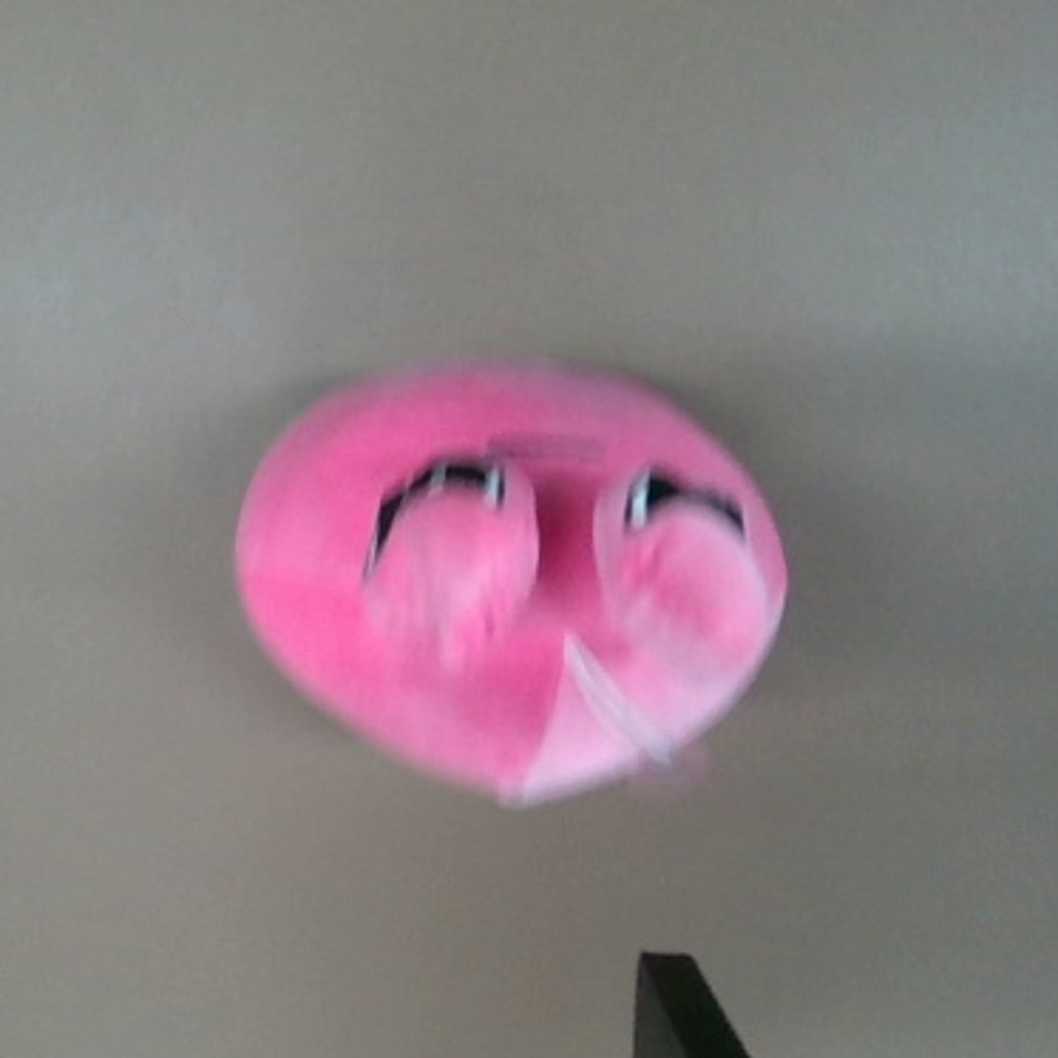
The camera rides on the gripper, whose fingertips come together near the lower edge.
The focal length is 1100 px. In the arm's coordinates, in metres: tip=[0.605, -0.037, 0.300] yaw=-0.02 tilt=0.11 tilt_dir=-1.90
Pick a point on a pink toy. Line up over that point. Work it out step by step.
Pink toy: pixel (514, 568)
Where the gripper would land: (367, 684)
Gap right in the image ≈ 0.041 m
Gap up in the image ≈ 0.048 m
Image right, in the arm's axes = (cos(yaw), sin(yaw)) = (cos(-0.02), sin(-0.02)) = (1.000, -0.020)
Image up, in the arm's axes = (-sin(yaw), cos(yaw)) = (0.020, 1.000)
Move = gap right × image right + gap up × image up = 0.041 × (1.000, -0.020) + 0.048 × (0.020, 1.000) = (0.042, 0.047) m
Target = tip + move = (0.605, -0.037) + (0.042, 0.047) = (0.647, 0.010) m
Length of the move = √(0.042² + 0.047²) = 0.063 m
Lined up to begin with (within 0.02 m)? 0.063 ≥ 0.02, so no
